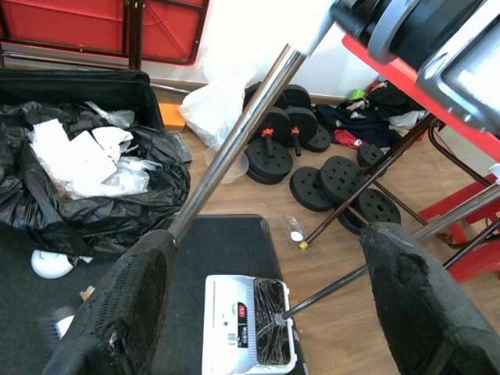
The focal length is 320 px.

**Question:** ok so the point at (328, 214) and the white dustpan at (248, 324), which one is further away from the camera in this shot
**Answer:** the point at (328, 214)

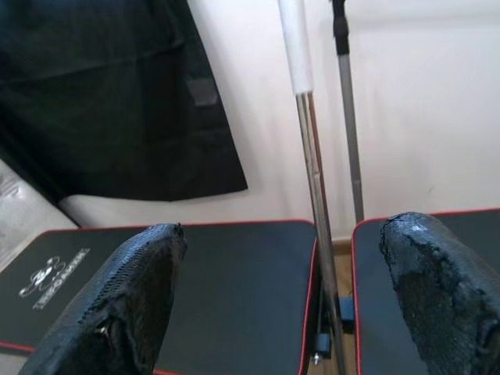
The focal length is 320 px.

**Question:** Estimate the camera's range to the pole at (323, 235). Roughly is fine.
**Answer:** 399 millimeters

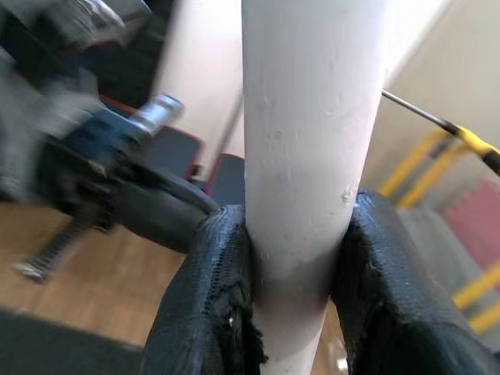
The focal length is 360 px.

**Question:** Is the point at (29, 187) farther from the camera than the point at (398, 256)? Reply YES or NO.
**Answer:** YES

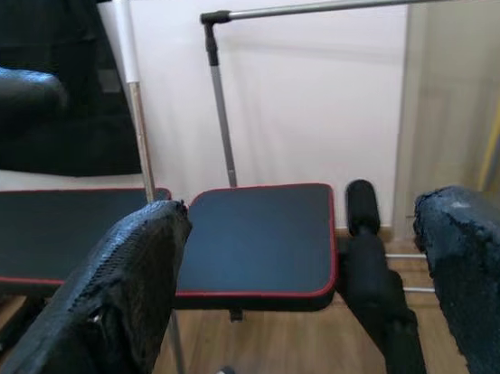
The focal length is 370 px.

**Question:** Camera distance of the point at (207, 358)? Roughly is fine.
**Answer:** 891 millimeters

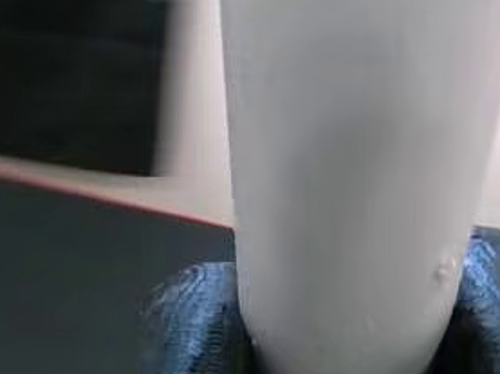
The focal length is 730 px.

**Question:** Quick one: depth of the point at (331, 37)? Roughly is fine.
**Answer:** 54 millimeters

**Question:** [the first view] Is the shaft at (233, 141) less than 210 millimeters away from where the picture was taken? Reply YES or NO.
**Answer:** NO

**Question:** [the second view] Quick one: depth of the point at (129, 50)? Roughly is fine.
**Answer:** 628 millimeters

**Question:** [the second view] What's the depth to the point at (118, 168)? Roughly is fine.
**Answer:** 835 millimeters

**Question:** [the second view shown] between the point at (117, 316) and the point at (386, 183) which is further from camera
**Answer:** the point at (386, 183)

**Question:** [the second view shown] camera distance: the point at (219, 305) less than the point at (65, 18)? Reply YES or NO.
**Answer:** YES

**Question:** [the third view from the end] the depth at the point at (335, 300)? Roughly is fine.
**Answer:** 83 millimeters

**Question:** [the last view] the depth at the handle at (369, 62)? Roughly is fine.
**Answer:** 54 millimeters

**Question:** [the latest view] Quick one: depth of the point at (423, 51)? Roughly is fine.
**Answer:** 54 millimeters

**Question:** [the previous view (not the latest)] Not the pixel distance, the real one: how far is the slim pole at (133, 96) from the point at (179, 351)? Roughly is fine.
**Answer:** 495 millimeters

